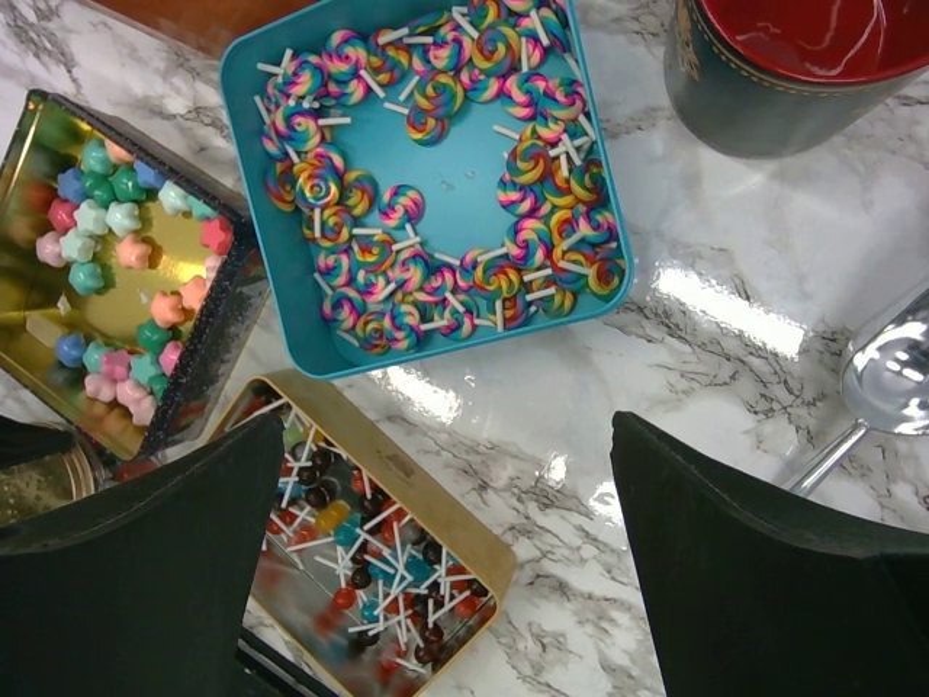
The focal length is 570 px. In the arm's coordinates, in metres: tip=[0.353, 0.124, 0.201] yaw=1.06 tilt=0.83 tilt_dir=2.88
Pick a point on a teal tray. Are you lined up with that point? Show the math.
Teal tray: at (456, 173)
Going straight down, the gripper lands at: (542, 363)
Gap right in the picture: about -0.049 m
Gap up in the picture: about 0.109 m
Picture right, in the arm's axes = (cos(yaw), sin(yaw)) = (cos(1.06), sin(1.06)) = (0.489, 0.872)
Picture up, in the arm's axes = (-sin(yaw), cos(yaw)) = (-0.872, 0.489)
Move = gap right * picture right + gap up * picture up = -0.049 * (0.489, 0.872) + 0.109 * (-0.872, 0.489) = (-0.119, 0.011) m
Goal = tip + move = (0.353, 0.124) + (-0.119, 0.011) = (0.234, 0.135) m
Distance to move = sqrt((-0.119)^2 + 0.011^2) = 0.120 m
Lined up (within 0.02 m)? 0.120 >= 0.02, so no
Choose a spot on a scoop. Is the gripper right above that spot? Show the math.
Scoop: at (886, 373)
Going straight down, the gripper lands at: (542, 363)
Gap right in the picture: about 0.167 m
Gap up in the picture: about -0.001 m
Picture right, in the arm's axes = (cos(yaw), sin(yaw)) = (cos(1.06), sin(1.06)) = (0.489, 0.872)
Picture up, in the arm's axes = (-sin(yaw), cos(yaw)) = (-0.872, 0.489)
Move = gap right * picture right + gap up * picture up = 0.167 * (0.489, 0.872) + (-0.001) * (-0.872, 0.489) = (0.083, 0.145) m
Goal = tip + move = (0.353, 0.124) + (0.083, 0.145) = (0.436, 0.269) m
Distance to move = sqrt(0.083^2 + 0.145^2) = 0.167 m
Lined up (within 0.02 m)? 0.167 >= 0.02, so no
